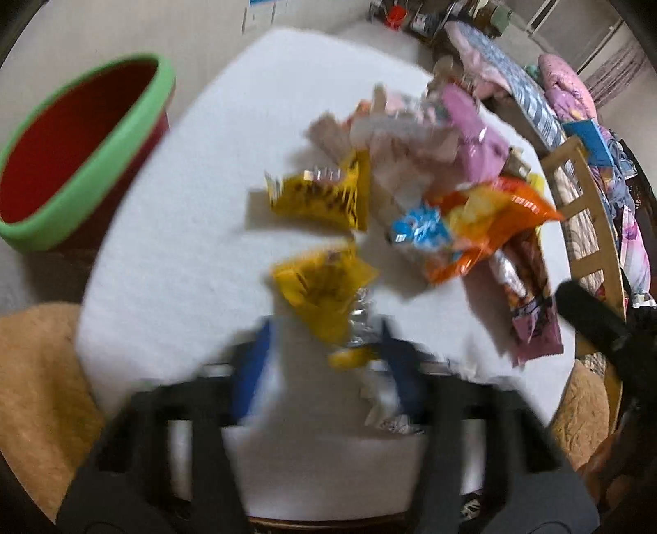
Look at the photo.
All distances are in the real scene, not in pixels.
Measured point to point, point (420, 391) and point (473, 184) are 0.123 meters apart.
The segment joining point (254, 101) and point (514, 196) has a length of 0.224 meters.
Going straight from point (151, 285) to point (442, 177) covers 0.192 meters.
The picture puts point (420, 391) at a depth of 0.070 meters.
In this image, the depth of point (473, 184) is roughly 0.131 meters.
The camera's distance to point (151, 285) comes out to 0.124 meters.
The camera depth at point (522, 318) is 0.155 meters.
